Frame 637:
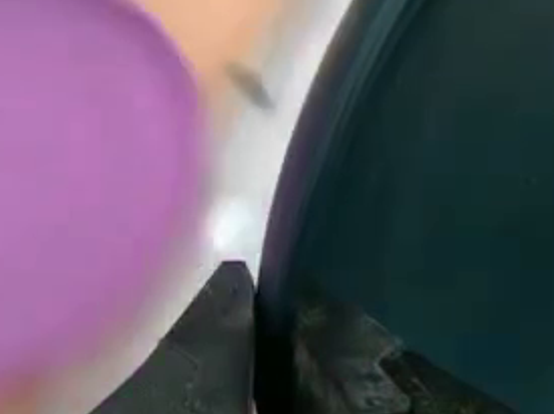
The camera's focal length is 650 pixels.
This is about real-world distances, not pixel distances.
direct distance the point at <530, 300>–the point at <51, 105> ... 0.21 m
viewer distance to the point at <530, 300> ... 0.15 m
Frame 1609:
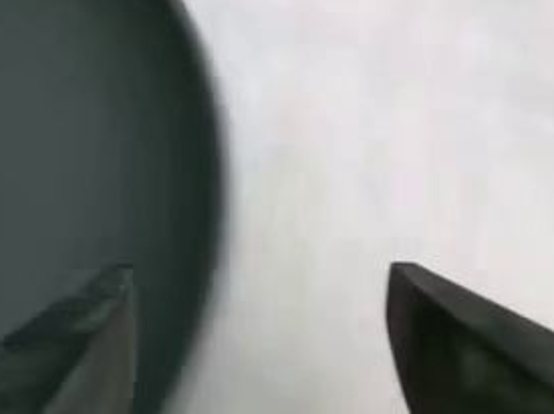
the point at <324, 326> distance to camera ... 0.16 m
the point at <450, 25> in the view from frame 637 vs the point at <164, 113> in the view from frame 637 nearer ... The point at <450, 25> in the view from frame 637
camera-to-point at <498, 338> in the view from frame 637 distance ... 0.15 m
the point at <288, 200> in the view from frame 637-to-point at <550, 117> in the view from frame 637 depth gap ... 0.04 m
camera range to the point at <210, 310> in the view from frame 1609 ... 0.16 m
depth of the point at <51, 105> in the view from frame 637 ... 0.28 m
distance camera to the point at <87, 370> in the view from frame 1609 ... 0.07 m
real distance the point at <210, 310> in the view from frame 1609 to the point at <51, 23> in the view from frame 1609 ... 0.08 m
